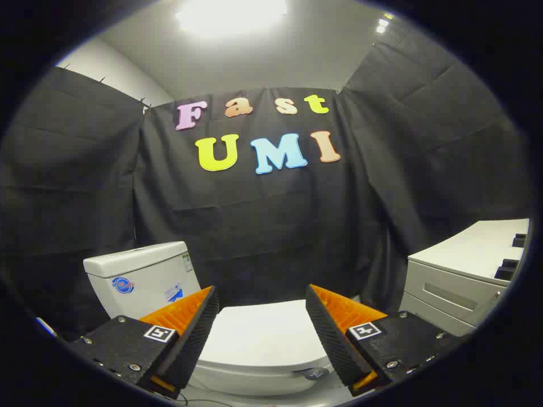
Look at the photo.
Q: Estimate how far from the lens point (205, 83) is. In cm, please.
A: 206.7 centimeters
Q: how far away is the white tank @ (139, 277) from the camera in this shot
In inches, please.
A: 12.2 inches
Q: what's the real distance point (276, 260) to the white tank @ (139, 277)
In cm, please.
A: 94.1 centimeters
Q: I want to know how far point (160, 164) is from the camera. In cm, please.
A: 115.3 centimeters
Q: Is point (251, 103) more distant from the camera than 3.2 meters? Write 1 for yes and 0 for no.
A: 0
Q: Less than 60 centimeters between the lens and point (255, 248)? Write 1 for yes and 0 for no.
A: 0
